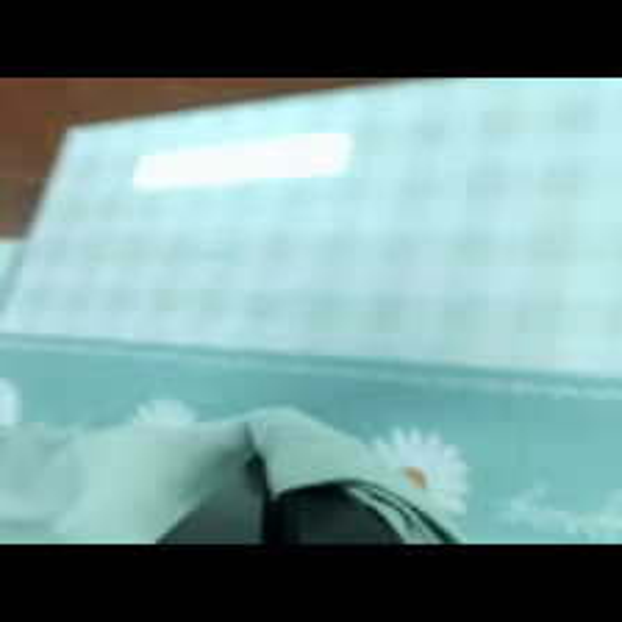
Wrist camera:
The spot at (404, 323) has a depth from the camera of 66.8 cm.
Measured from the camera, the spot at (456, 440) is 60.0 cm away.
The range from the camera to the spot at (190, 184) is 87.6 cm.
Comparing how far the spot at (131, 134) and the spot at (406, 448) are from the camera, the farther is the spot at (131, 134).
